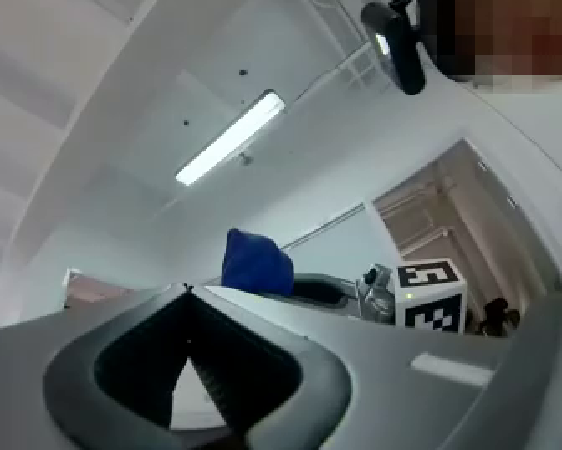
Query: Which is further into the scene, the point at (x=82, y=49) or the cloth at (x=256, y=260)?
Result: I think the point at (x=82, y=49).
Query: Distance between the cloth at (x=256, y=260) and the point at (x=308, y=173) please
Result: They're about 2.66 meters apart.
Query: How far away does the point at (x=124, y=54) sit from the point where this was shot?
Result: The depth is 0.58 meters.
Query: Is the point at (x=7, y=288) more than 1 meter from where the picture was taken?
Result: Yes.
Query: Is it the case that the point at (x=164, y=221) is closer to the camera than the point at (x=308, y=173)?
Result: No.
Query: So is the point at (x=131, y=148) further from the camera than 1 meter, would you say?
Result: Yes.
